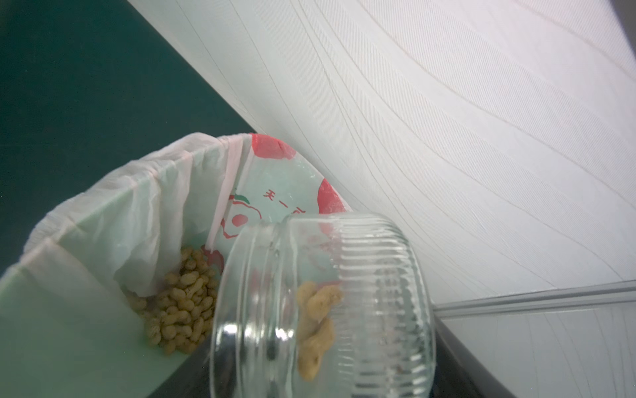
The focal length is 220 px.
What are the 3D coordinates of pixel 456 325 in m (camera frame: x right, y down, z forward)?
(0.413, 0.389, 0.706)

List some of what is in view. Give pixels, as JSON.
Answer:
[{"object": "jar", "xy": [344, 310]}]

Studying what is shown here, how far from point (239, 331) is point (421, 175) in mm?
480

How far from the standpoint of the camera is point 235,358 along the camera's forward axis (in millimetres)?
71

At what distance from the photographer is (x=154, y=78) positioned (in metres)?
0.448

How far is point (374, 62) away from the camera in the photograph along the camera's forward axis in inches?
15.31

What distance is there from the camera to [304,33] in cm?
39.7

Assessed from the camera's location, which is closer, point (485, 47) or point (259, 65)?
point (485, 47)

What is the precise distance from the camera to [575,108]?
12.80 inches

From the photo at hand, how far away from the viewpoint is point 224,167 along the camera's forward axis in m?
0.192

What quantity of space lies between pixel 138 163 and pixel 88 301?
86mm

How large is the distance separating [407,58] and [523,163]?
272 mm

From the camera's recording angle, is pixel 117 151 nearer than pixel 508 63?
No

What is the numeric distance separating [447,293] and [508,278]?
16.6 centimetres

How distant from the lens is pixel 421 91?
1.291 ft

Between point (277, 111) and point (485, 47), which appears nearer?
point (485, 47)

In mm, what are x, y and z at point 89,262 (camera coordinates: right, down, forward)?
(-136, 37, 128)

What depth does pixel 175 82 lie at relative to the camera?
0.476m
